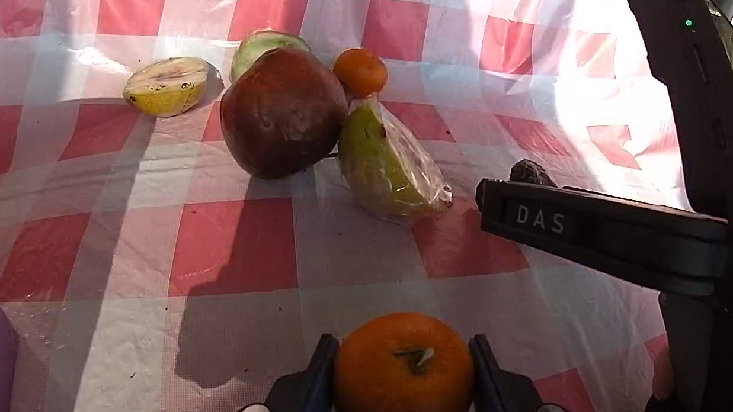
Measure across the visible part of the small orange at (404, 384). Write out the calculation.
Physical span ≈ 3.9 cm
Edges: (333, 384), (473, 384)
Apparent span = 473 - 333 = 140 px
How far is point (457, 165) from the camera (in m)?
0.226
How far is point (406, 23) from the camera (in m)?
0.261
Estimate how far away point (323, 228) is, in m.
0.167
